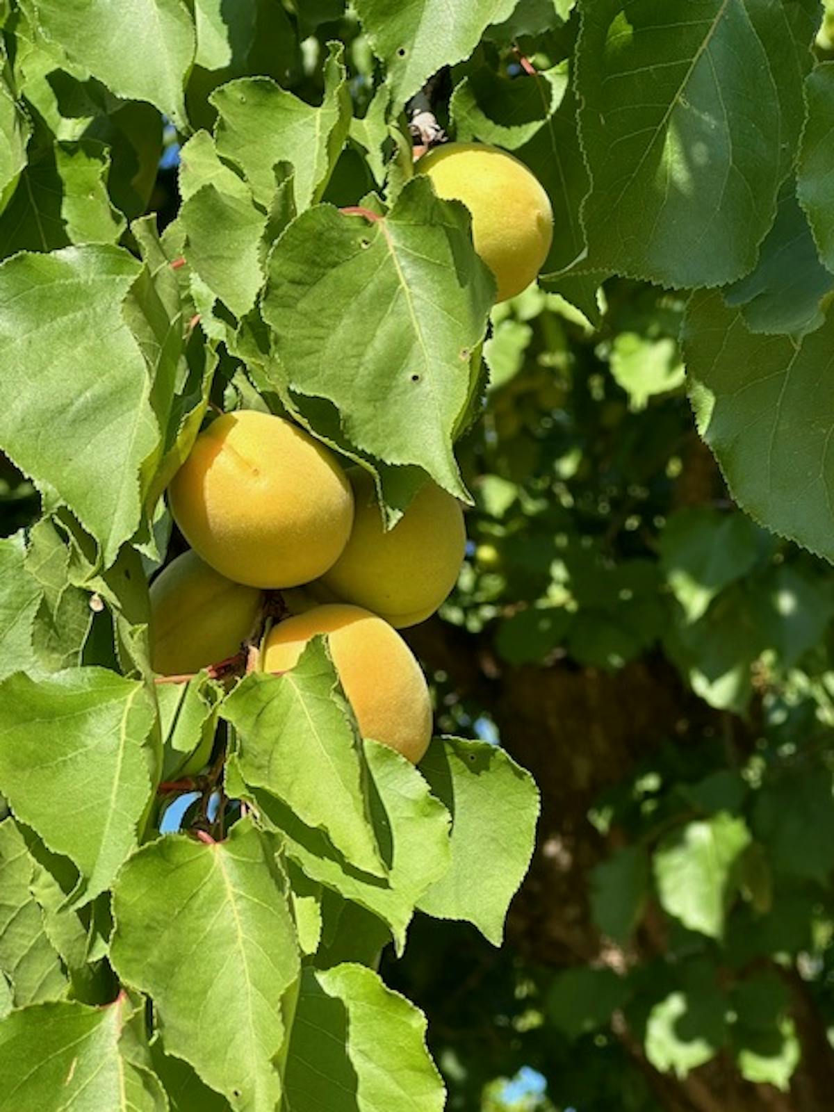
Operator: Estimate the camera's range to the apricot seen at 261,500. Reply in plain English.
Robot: The apricot seen at 261,500 lies at roughly 59.3 cm from the camera.
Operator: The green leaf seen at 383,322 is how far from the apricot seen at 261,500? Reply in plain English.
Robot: The actual distance between the apricot seen at 261,500 and the green leaf seen at 383,322 is close to 5.8 cm.
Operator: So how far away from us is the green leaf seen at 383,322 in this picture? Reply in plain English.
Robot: The distance between the camera and the green leaf seen at 383,322 comes out to 60.9 cm.
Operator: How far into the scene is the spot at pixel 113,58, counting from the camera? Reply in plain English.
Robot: Measured from the camera, the spot at pixel 113,58 is 68.9 cm away.
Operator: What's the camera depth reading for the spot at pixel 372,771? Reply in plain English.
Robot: Relative to the camera, the spot at pixel 372,771 sits at a depth of 57.8 cm.
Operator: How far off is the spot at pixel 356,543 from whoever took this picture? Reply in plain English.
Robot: The camera sees the spot at pixel 356,543 at a depth of 62.4 cm.
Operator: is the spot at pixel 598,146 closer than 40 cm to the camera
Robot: no
